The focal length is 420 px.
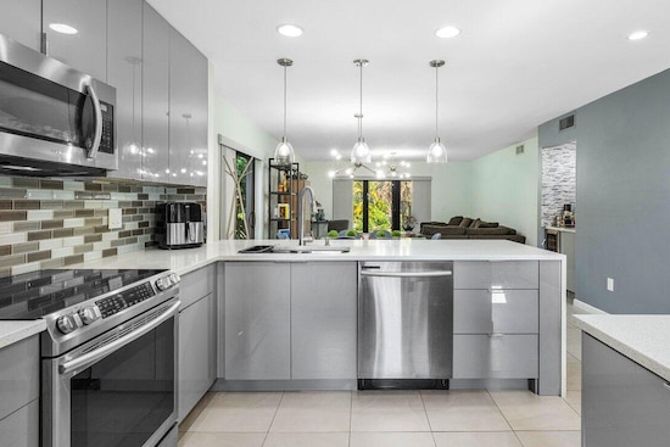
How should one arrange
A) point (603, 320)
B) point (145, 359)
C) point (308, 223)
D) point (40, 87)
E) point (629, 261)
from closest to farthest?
1. point (603, 320)
2. point (40, 87)
3. point (145, 359)
4. point (629, 261)
5. point (308, 223)

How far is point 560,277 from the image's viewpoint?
2.56 metres

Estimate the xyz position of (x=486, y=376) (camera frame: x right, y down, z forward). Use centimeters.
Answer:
(95, 95, 260)

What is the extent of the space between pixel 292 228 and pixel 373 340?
16.2 ft

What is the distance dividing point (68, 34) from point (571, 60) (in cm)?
327

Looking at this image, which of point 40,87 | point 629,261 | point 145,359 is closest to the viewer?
point 40,87

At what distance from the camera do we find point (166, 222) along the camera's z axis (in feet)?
9.15

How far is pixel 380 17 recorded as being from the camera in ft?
8.04

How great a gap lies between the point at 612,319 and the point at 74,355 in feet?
5.27

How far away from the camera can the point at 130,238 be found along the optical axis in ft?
8.76

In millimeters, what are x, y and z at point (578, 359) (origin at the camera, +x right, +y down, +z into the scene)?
(1879, 1052, 3196)

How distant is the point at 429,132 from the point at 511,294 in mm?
4164

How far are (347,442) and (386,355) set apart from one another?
0.62 m

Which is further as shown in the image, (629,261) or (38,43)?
(629,261)

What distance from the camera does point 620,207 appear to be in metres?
4.11

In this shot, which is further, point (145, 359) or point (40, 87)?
point (145, 359)

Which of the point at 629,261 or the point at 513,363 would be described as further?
the point at 629,261

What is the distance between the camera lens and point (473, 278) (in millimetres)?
2587

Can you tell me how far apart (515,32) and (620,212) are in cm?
254

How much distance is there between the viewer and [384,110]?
16.0 feet

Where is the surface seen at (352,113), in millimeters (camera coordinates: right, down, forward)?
(220, -1335, 5067)

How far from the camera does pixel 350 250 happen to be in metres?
2.82

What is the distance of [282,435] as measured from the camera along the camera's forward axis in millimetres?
2232
